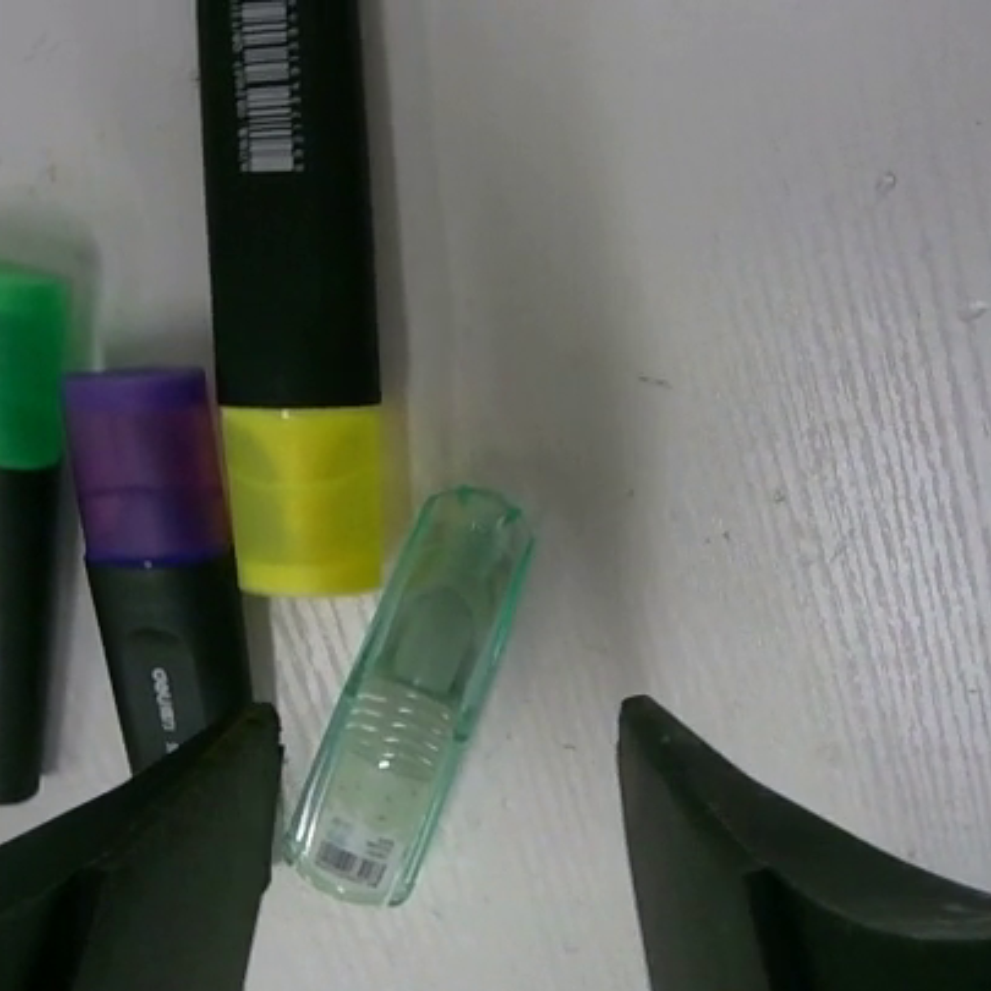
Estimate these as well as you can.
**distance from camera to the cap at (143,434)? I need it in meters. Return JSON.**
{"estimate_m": 0.161}

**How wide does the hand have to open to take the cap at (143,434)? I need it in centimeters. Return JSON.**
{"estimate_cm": 2.5}

